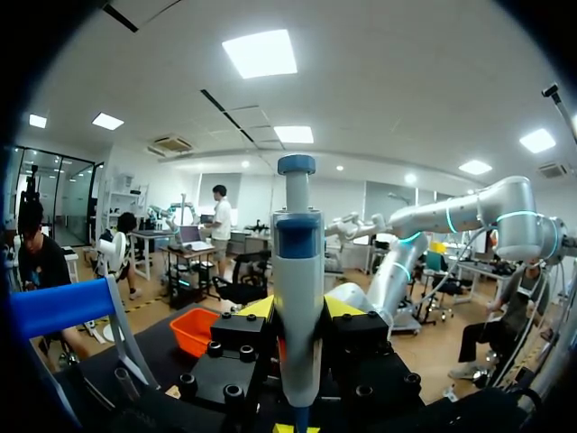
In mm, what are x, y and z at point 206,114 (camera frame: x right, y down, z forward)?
(-1347, -1657, 2255)

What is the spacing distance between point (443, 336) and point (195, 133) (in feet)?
16.215

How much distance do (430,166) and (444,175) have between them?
479mm

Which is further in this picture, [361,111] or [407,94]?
[361,111]

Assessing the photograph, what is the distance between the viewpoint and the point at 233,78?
151.9 centimetres

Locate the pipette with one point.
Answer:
(297, 299)

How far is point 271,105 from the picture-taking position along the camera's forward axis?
2128 millimetres

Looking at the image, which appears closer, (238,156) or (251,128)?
(251,128)

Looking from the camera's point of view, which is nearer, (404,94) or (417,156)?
(404,94)

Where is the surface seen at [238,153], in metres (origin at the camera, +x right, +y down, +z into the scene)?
(-1.297, -1.575, 3.844)

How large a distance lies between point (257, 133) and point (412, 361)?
12.489 ft

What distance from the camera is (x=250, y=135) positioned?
10.240 ft

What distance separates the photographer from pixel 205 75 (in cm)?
139.4

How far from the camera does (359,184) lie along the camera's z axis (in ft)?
16.604

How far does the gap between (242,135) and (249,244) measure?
2248mm

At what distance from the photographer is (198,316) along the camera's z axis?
520 millimetres

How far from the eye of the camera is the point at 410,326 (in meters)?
1.723

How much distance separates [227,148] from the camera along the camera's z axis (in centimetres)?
374.3
